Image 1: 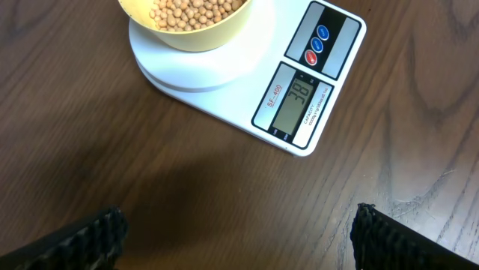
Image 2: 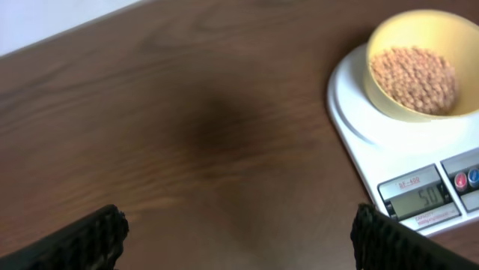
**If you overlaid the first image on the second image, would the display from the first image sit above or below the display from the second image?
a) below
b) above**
b

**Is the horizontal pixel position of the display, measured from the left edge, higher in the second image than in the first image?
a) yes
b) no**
a

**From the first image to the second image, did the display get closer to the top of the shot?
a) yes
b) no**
b

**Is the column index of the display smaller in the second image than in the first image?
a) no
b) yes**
a

